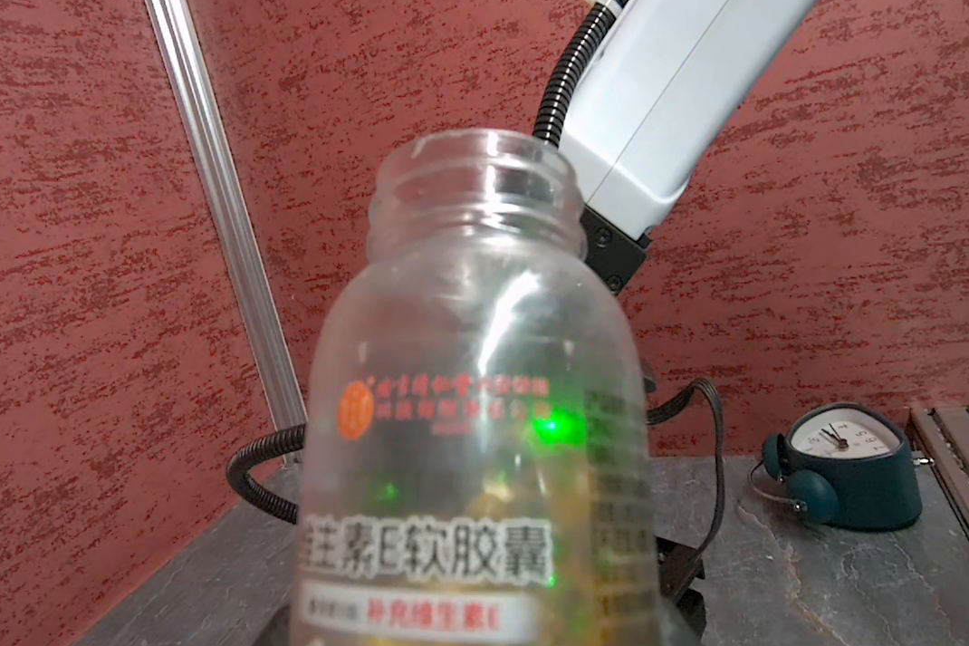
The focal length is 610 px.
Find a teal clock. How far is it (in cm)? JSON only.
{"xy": [837, 463], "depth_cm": 44.0}
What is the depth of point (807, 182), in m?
0.563
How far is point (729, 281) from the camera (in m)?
0.610
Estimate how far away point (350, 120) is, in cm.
72.4
